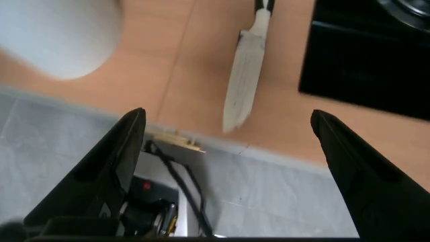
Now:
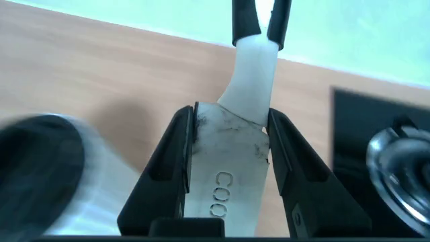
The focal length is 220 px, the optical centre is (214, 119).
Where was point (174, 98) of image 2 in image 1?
out of view
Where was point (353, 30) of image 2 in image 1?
out of view
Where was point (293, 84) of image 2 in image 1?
out of view
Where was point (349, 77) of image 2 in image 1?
out of view
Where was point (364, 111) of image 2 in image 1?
out of view
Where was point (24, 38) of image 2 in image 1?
out of view
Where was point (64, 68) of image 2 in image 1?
out of view
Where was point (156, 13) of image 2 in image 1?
out of view
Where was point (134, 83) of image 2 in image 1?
out of view
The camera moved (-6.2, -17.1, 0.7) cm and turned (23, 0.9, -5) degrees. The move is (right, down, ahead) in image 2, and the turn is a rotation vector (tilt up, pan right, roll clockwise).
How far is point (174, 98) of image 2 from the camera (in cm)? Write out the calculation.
Same point in image 1: out of view, so can't triangulate
Depth ~ 49.5 cm
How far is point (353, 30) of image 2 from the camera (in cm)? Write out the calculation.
Same point in image 1: out of view, so can't triangulate
Depth ~ 43.4 cm
